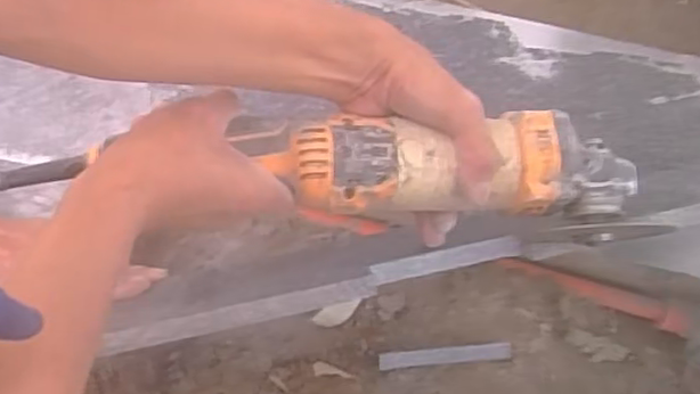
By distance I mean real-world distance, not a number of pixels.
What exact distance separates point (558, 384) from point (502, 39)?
332 millimetres

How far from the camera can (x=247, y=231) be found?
76.2cm

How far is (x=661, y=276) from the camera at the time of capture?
70.0 centimetres

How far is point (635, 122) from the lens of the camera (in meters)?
0.681

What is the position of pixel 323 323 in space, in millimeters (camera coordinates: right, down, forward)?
(-25, 120, 698)

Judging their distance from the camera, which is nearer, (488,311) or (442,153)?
(442,153)

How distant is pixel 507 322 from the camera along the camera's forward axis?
0.702 m

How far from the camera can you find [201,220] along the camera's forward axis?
0.461 metres

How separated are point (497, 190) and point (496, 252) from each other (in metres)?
0.090

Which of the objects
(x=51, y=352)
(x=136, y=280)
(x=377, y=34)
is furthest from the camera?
(x=136, y=280)

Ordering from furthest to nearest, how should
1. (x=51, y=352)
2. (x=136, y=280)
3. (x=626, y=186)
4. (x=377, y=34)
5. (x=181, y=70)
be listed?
(x=136, y=280), (x=626, y=186), (x=377, y=34), (x=181, y=70), (x=51, y=352)

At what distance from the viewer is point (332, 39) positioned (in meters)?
0.457

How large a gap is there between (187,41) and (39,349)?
16.8 cm

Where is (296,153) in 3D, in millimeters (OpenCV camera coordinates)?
(-34, -28, 480)

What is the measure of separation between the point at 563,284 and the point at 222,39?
17.94 inches

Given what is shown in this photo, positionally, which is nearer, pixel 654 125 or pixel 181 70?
pixel 181 70

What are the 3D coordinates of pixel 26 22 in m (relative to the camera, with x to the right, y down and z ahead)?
(-0.147, -0.080, 0.336)

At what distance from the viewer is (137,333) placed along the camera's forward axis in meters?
0.534

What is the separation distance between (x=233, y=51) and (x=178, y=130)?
61 millimetres

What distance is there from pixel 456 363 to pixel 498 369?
41mm

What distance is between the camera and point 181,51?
385mm

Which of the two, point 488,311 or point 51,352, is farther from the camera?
point 488,311

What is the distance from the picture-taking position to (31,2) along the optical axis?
0.332 metres
